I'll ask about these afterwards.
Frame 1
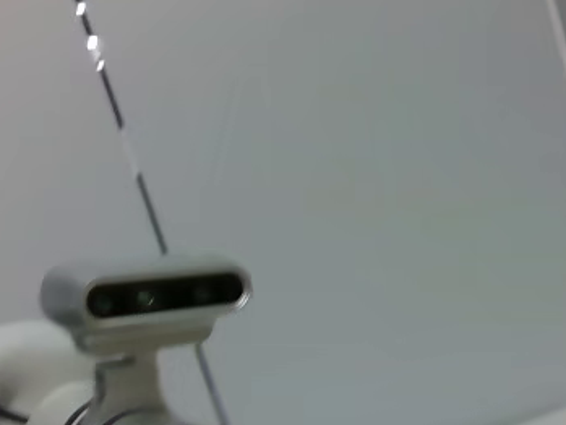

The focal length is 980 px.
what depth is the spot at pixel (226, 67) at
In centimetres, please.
87.4
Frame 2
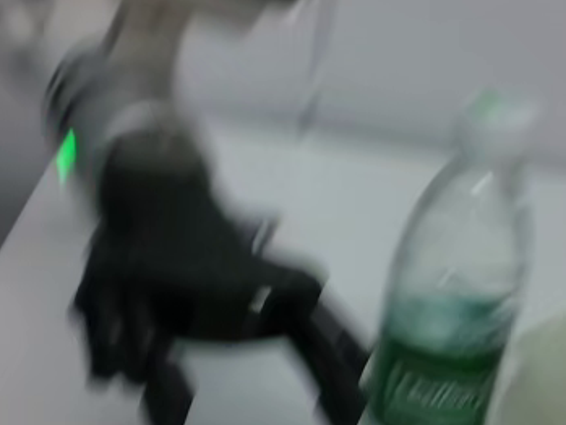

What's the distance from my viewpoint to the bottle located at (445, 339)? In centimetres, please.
40.8
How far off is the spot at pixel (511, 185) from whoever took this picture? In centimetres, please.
39.9
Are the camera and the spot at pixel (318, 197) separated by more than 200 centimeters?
no
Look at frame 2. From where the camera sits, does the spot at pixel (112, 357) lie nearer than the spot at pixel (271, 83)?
yes
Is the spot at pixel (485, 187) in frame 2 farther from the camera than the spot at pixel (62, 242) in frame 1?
no
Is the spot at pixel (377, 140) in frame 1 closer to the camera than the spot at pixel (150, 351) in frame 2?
no
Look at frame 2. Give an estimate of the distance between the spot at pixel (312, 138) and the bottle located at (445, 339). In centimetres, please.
46.3
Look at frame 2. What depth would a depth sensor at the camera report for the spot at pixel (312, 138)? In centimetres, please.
85.4
